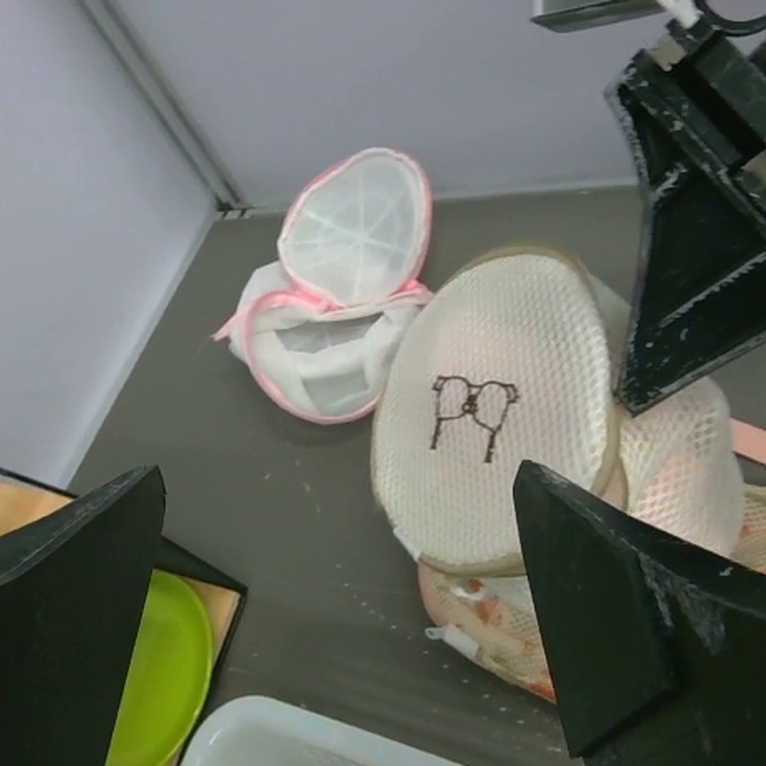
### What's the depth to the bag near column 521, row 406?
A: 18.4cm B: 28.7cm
B

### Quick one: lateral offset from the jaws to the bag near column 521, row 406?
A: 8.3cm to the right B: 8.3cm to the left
A

